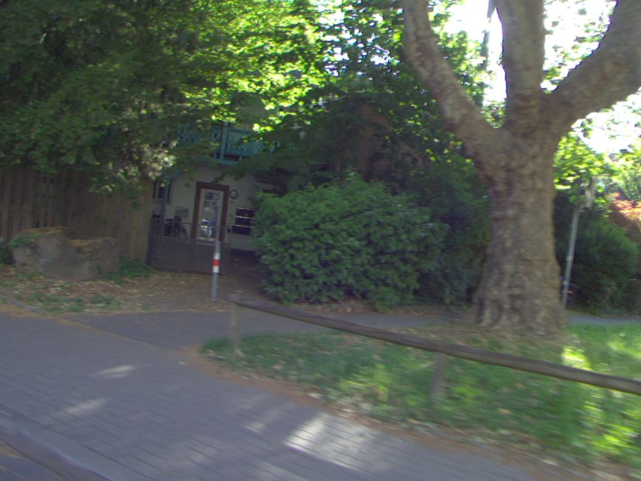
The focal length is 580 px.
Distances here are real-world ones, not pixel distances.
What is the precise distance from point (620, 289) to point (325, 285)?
15979 mm

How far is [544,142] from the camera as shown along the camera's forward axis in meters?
9.40

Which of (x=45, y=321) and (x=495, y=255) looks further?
(x=495, y=255)

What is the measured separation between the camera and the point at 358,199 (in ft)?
34.3

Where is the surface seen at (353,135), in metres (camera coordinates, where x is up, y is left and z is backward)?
(2.37, -0.81, -13.64)

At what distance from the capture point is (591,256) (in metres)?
20.3

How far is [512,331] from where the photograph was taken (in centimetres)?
901

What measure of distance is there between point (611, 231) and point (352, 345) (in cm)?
1794

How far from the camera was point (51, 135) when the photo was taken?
8.74 meters

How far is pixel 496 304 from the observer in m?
9.47

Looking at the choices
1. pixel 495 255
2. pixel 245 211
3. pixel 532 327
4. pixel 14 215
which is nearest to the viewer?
pixel 532 327

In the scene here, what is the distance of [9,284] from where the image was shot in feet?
28.5

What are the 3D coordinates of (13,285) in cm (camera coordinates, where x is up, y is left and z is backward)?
(-63, 440, -874)

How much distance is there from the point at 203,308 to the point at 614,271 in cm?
1714

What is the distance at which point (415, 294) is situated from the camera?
43.6 ft

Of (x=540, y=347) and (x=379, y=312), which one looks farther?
(x=379, y=312)

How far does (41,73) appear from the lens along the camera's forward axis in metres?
9.41

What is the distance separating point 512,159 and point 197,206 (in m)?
15.5

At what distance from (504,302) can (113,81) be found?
22.1ft

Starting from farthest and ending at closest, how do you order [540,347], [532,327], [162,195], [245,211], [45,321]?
[162,195], [245,211], [532,327], [540,347], [45,321]

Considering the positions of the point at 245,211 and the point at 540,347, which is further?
the point at 245,211

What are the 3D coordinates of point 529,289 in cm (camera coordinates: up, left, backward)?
(-77, -346, -925)

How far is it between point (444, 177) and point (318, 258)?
5.36 meters
